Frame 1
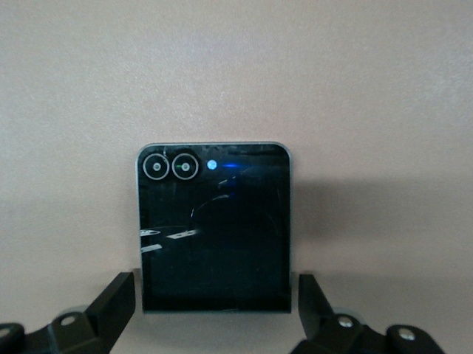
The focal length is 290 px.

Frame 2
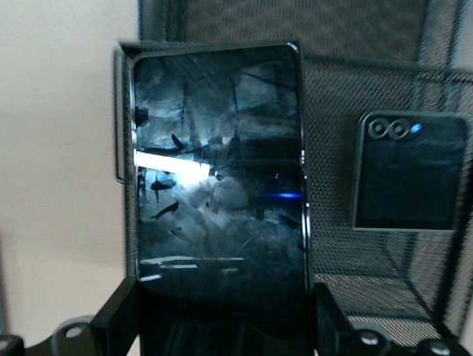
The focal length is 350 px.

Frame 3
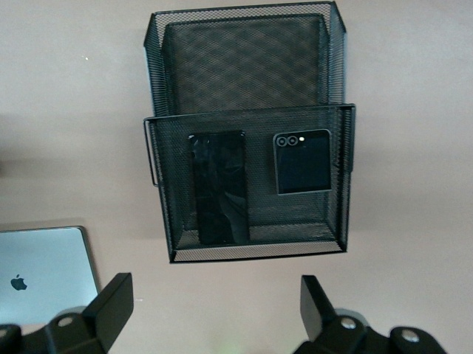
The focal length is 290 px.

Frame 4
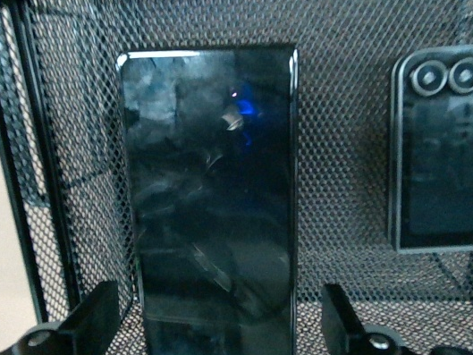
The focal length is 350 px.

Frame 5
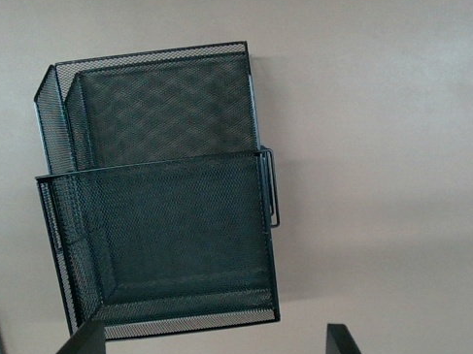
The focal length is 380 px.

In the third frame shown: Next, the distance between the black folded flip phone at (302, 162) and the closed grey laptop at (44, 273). Roughly 55.2 centimetres in a straight line.
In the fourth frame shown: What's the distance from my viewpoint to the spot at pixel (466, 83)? 12.4 centimetres or so.
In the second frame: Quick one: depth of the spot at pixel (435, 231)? The camera is 23.7 centimetres from the spot at pixel (435, 231).
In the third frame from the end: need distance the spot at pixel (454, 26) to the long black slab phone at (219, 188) Around 45.0 centimetres.
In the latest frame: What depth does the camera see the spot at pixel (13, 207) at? Roughly 56.8 centimetres from the viewpoint.
